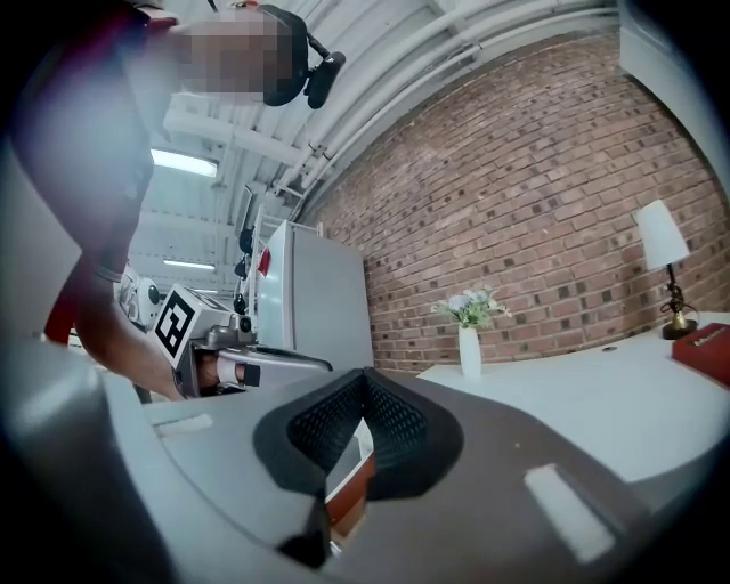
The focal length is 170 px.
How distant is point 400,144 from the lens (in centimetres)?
107.0

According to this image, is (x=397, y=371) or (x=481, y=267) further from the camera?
(x=397, y=371)

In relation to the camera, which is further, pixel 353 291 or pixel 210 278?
pixel 210 278

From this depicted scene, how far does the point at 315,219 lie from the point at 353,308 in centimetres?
145.0

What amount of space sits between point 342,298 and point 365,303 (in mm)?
184

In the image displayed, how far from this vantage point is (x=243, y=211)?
6.625 feet

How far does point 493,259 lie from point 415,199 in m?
0.58

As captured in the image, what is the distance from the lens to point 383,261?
1.12 m

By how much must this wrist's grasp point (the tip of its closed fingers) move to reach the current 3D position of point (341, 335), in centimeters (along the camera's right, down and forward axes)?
(-12.7, 20.0, 78.8)

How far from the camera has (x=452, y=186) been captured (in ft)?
2.63

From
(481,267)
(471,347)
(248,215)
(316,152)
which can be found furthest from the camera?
(248,215)

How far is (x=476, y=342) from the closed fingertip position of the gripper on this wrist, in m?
0.61

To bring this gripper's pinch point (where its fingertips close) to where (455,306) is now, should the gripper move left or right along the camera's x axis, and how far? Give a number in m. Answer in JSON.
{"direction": "right", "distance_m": 0.317}

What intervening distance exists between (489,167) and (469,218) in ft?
0.99

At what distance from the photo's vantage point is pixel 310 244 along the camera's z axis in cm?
88.2

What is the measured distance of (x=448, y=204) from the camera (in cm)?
81.7

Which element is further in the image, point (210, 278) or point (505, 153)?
point (210, 278)

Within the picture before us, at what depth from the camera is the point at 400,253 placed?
1.03 meters

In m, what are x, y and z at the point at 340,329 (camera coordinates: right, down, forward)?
(-0.140, 0.217, 0.901)

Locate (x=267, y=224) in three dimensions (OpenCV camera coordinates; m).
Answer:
(-0.834, -0.540, 1.287)

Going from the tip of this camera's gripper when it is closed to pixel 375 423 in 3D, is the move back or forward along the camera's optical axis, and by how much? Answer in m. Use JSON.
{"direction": "back", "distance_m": 0.018}

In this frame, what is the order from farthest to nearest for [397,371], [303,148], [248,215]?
[248,215] → [303,148] → [397,371]

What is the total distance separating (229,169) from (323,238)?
6.545 feet

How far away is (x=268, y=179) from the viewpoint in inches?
75.30

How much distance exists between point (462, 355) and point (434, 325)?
0.28 metres

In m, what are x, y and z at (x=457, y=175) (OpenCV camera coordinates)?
(0.494, -0.615, 0.775)

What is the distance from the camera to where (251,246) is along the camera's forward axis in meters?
1.18
